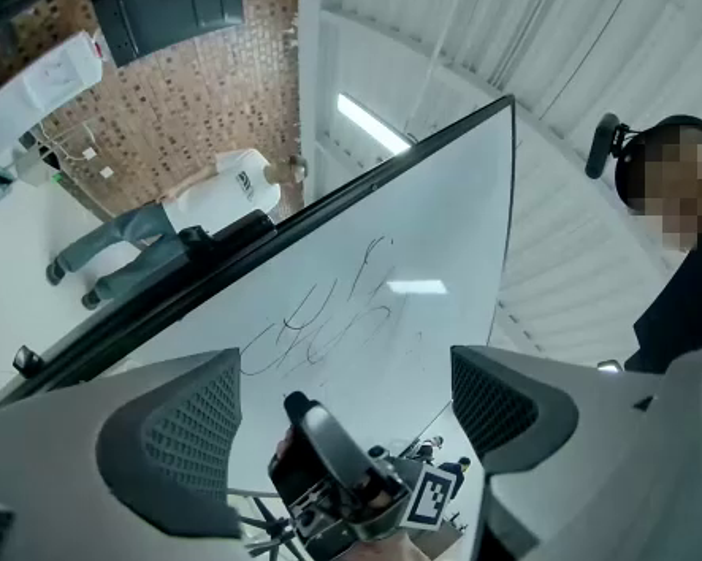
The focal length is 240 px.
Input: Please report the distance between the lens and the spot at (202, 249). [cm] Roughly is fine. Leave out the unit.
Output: 16
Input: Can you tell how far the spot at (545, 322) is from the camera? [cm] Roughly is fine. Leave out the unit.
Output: 217
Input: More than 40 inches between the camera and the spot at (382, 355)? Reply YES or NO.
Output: NO
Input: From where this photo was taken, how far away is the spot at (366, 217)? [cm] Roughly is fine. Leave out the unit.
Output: 25
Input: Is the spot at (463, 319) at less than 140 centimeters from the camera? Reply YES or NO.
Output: YES
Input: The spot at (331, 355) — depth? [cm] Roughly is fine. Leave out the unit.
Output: 32
